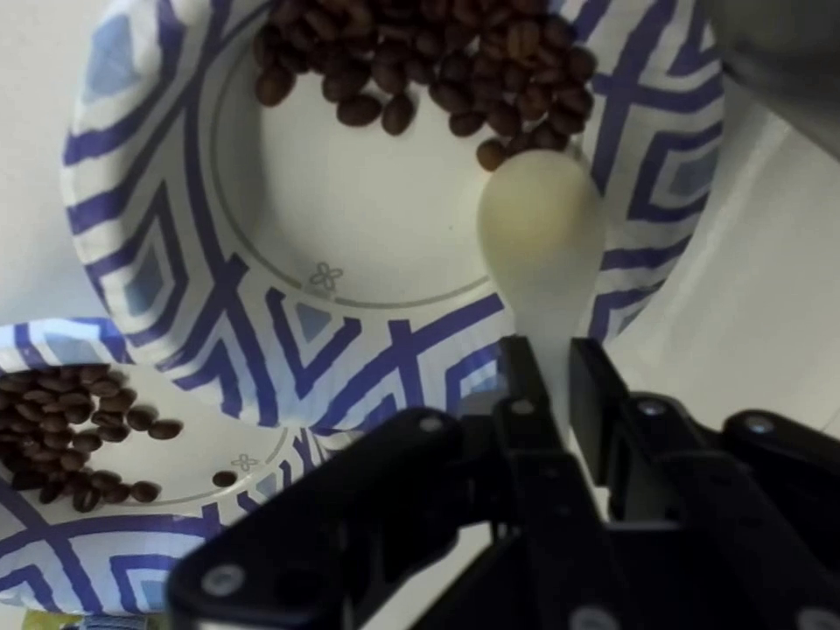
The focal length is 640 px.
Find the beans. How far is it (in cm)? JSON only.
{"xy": [493, 83], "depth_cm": 15.3}
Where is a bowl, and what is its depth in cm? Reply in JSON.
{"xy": [357, 201], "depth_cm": 17.8}
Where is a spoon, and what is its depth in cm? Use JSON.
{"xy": [542, 249], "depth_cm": 17.1}
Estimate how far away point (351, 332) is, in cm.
17.9
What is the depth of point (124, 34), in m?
0.11
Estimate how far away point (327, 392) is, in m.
0.17
